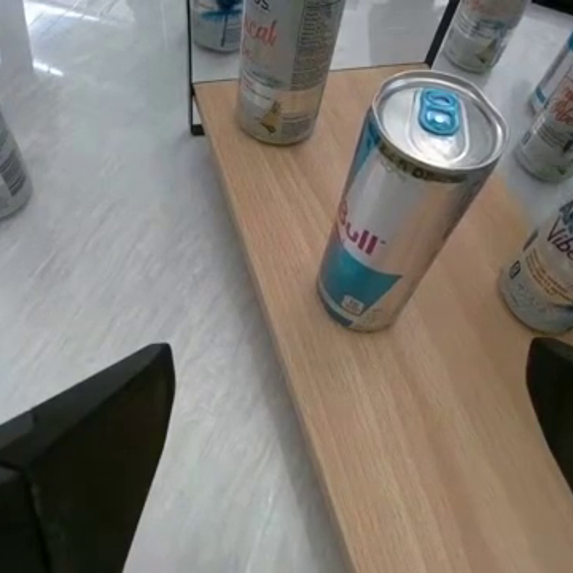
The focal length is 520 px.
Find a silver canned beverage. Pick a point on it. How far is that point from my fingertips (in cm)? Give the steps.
Where the fingertips would meet: pixel (350, 370), depth ≈ 10.9 cm
Silver canned beverage: pixel (290, 26), depth ≈ 26.9 cm
Forward = object depth − fingertip depth = 26.9 − 10.9 = 16.0 cm
Right of the fingertips ≈ -1.6 cm
Down from the fingertips ≈ -15.3 cm
Total distance = √(forward² + right² + down²) = √(16.0² + (-1.6)² + (-15.3)²) = 22.2 cm
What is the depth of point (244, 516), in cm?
27.2
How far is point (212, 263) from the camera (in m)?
0.350
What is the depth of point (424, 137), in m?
0.185
